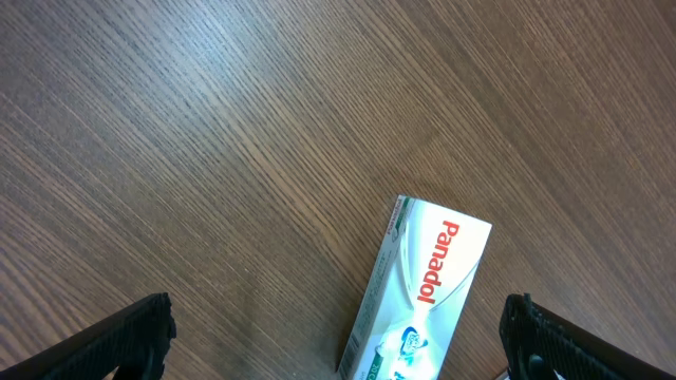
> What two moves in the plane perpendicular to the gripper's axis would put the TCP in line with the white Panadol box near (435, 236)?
The gripper should go 0.05 m right and 0.03 m down.
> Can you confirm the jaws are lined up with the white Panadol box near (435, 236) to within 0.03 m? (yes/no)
No.
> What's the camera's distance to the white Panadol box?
Somewhere near 0.19 m.
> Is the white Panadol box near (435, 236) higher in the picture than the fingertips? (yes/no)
Yes.
